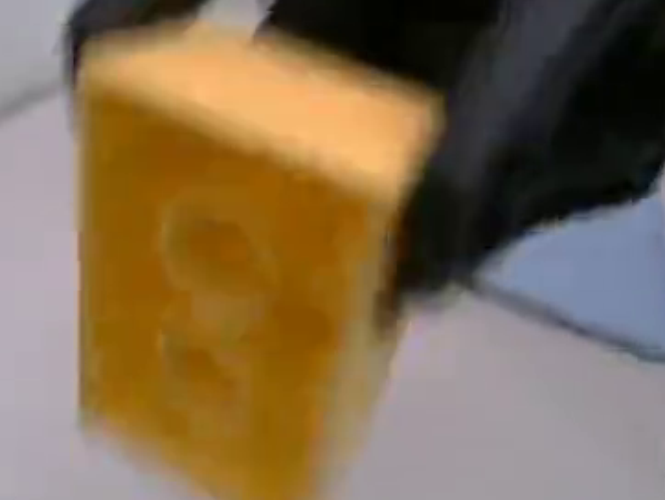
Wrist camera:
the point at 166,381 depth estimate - 6.8 centimetres.
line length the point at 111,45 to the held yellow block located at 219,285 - 2.4 centimetres.
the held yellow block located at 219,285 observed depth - 6.2 centimetres.
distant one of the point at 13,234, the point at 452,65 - The point at 13,234.
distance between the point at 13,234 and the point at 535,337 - 35.7 centimetres.
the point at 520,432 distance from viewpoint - 42.7 centimetres.
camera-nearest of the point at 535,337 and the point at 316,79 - The point at 316,79.
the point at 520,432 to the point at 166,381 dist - 39.1 centimetres.
